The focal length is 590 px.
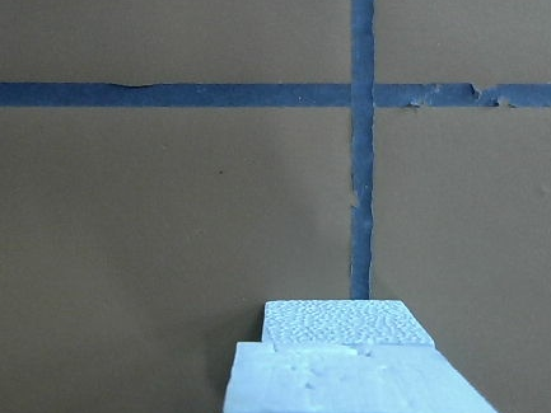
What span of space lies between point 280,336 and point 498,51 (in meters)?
0.151

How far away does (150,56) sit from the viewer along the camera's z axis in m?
0.248

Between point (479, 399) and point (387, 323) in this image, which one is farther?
point (387, 323)

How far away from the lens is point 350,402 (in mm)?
151

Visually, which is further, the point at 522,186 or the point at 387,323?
the point at 522,186

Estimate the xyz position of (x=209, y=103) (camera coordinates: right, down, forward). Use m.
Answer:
(-0.028, -0.043, 0.250)

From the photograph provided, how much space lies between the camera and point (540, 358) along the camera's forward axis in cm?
26.1

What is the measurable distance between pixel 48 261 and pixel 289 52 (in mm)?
134

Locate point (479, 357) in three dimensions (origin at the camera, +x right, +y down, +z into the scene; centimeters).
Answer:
(9.1, 6.8, 26.1)

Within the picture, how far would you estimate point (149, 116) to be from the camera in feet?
0.821

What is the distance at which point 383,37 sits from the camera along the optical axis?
0.248 meters

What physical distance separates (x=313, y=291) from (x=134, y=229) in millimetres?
81

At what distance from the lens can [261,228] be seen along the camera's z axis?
0.836ft

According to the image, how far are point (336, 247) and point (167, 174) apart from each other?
0.078 meters

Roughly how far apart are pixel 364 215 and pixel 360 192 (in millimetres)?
10

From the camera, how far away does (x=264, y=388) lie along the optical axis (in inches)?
6.24

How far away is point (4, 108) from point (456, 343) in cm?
21.7

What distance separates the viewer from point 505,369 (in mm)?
261

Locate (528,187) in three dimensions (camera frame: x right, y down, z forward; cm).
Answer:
(11.1, -0.8, 25.4)

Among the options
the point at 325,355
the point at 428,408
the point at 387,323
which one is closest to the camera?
the point at 428,408

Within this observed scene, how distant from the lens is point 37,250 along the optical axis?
0.255 metres

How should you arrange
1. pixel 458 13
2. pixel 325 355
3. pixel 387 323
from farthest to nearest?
pixel 458 13 → pixel 387 323 → pixel 325 355

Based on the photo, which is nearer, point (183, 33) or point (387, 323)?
point (387, 323)
